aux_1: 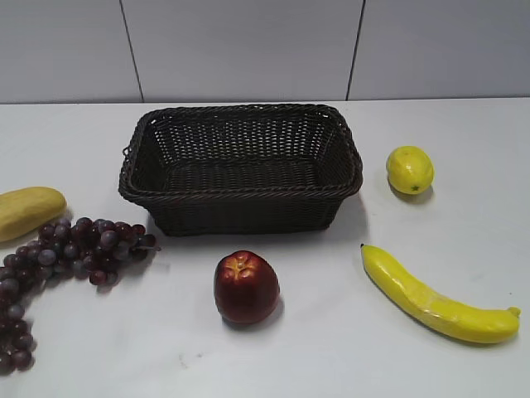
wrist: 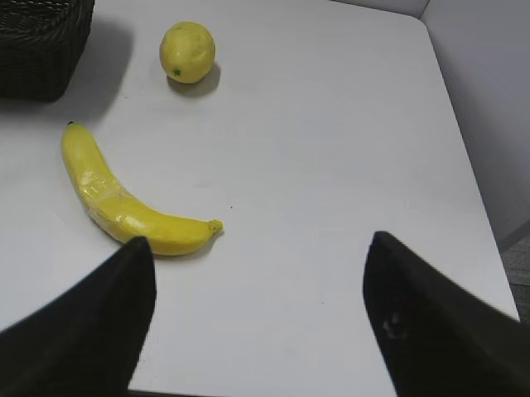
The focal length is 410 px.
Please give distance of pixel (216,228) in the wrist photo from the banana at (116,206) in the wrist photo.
9 centimetres.
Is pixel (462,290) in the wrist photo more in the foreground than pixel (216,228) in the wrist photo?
Yes.
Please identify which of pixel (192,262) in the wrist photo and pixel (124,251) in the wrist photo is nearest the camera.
Pixel (124,251) in the wrist photo.
